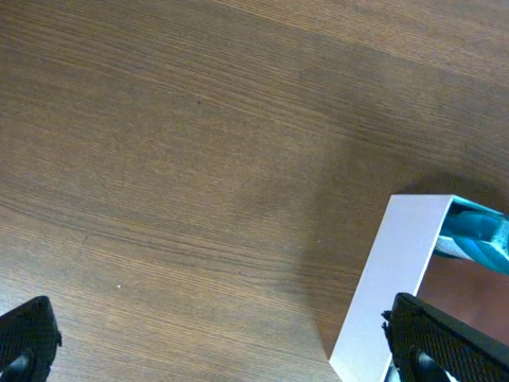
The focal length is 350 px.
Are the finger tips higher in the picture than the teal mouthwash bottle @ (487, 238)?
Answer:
No.
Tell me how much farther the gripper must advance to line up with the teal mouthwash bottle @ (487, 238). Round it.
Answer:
13 cm.
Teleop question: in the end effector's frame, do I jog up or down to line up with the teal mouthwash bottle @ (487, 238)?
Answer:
Down.
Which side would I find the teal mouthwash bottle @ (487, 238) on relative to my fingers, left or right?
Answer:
Right.
